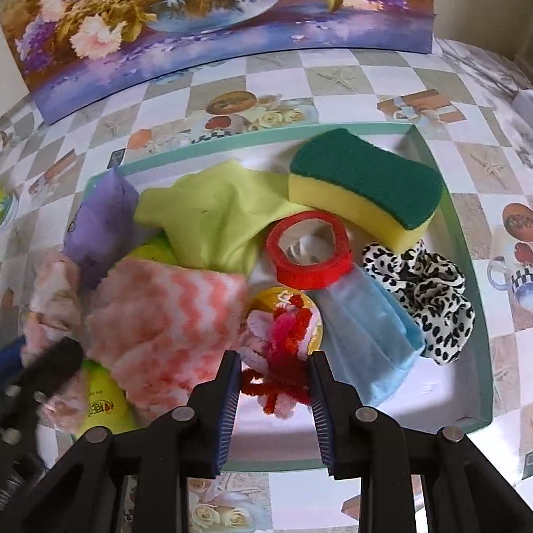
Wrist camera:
Carrying the red tape roll to the spotted scrunchie means a horizontal move to the right in the frame.
direction to move the red tape roll to reach the purple packet, left or right: left
The way the blue cloth at (x=372, y=345) must go, vertically in the frame, to land at the purple packet is up.
the way the blue cloth at (x=372, y=345) has to move sideways to be horizontally centred in the shot: left.
